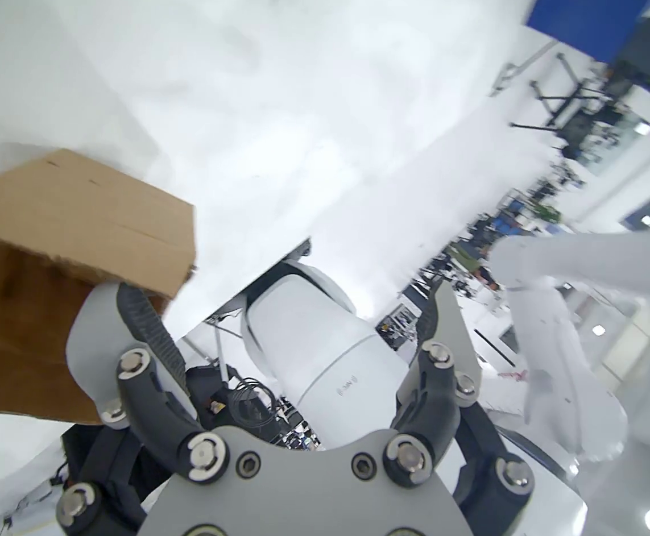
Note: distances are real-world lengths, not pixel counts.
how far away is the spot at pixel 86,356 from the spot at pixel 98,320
They're about 0.010 m apart.
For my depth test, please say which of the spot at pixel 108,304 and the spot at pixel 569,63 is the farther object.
Probably the spot at pixel 569,63.
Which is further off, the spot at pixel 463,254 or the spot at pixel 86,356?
The spot at pixel 463,254, by depth.
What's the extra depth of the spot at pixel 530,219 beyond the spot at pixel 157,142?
Something like 4.949 m.
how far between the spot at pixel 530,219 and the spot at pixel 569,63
That's roughly 2.893 m.
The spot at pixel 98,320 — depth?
About 0.073 m.
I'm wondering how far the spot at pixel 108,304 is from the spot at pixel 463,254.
Close to 5.574 m.
